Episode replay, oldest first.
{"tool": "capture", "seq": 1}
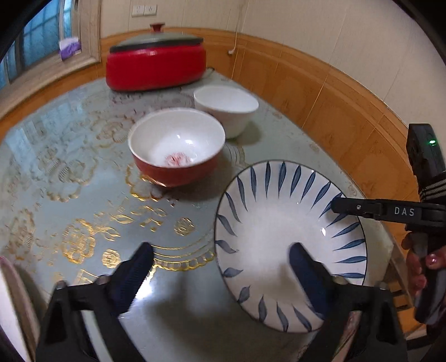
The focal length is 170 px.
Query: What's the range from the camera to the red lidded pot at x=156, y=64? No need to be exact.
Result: Around 29 cm.
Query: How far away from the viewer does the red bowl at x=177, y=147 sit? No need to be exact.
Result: Around 22 cm.
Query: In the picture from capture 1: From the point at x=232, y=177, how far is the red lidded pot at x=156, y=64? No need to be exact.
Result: Around 33 cm.
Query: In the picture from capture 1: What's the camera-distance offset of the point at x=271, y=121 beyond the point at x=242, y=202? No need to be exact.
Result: Around 17 cm.
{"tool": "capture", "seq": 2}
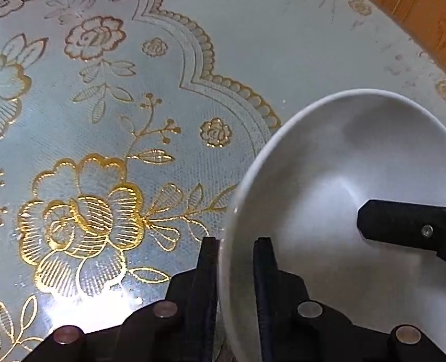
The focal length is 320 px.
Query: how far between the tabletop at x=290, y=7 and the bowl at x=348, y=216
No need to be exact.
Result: Around 21 cm.
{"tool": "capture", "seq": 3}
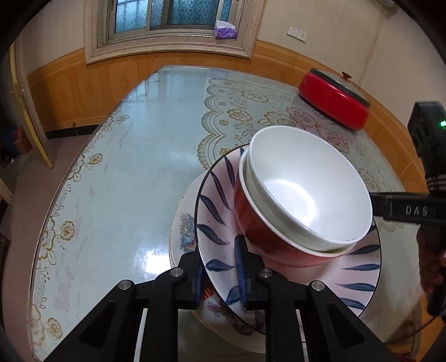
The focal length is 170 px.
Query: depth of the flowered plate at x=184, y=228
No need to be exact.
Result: Around 12 cm.
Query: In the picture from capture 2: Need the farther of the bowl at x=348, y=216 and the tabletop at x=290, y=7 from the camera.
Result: The tabletop.
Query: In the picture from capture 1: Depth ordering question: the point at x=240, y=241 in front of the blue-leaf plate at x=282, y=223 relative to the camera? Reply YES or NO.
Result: YES.
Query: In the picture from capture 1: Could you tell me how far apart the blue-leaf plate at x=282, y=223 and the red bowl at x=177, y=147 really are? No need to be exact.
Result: Around 17 cm.
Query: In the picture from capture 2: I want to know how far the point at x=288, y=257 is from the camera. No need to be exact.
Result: Around 13 cm.
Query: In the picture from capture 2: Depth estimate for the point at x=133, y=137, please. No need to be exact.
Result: Around 20 cm.
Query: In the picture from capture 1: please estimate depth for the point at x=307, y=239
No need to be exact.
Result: Around 18 cm.
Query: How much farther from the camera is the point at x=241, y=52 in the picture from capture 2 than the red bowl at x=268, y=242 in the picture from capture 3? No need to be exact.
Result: 13 cm.
